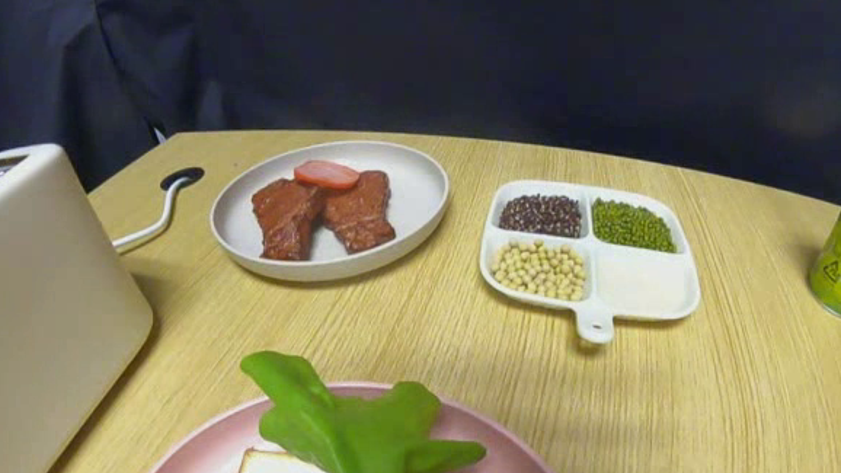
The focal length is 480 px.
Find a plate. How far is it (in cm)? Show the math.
Position in the image: (419, 179)
Opposite edges: (215, 237), (448, 185)
Apparent size = sqrt((448 - 215)**2 + (237 - 185)**2) = 239 px
True size ~ 20.9 cm
Depth = focal length * true size / apparent size = 480 * 20.9 / 239 = 42.0 cm
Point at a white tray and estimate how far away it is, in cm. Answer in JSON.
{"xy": [639, 281], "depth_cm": 28.9}
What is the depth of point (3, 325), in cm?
18.9
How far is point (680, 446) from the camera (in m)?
0.207
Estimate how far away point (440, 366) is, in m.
0.278
